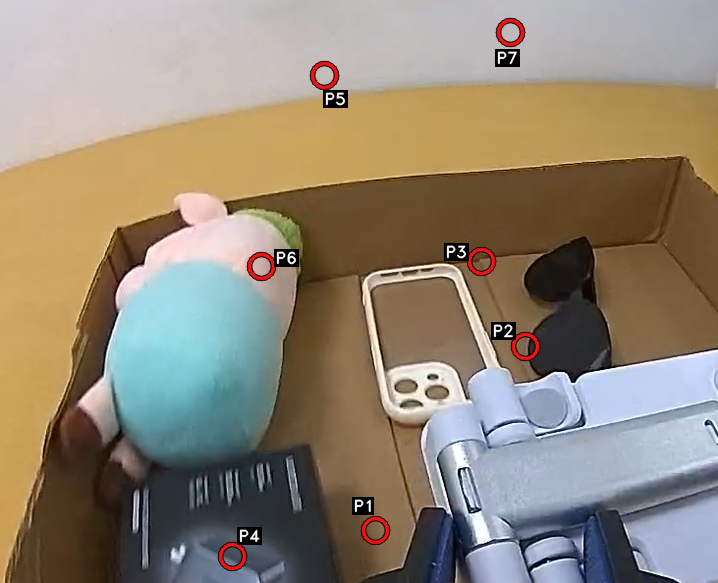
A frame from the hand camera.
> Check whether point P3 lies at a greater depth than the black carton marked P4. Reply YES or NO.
YES
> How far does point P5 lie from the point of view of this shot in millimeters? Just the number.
856
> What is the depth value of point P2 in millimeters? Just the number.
385
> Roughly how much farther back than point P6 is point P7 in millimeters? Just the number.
489
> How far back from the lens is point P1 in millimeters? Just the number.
288
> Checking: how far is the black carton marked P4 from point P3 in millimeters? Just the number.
310
